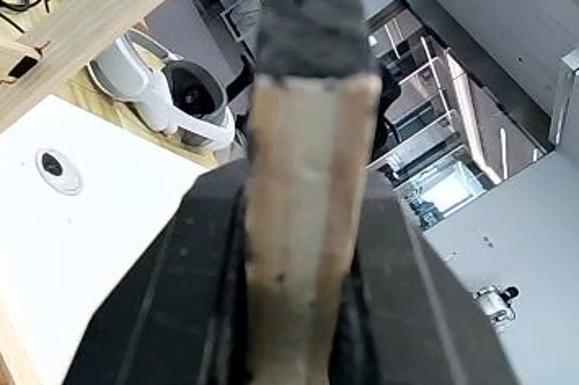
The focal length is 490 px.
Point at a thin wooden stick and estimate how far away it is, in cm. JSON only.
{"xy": [315, 103], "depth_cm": 5.3}
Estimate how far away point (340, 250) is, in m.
0.06
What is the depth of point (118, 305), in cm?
6.2
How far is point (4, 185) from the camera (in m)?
0.42
